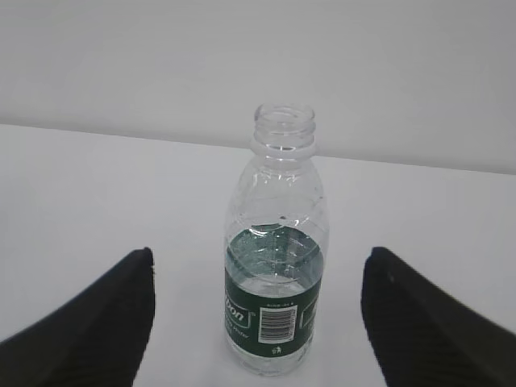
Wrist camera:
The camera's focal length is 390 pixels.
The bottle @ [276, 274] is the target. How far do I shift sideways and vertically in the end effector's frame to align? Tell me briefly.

Move the gripper 12 millimetres right and 60 millimetres down.

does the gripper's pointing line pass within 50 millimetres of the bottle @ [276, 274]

no

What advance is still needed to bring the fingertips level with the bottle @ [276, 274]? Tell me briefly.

Around 70 millimetres forward.

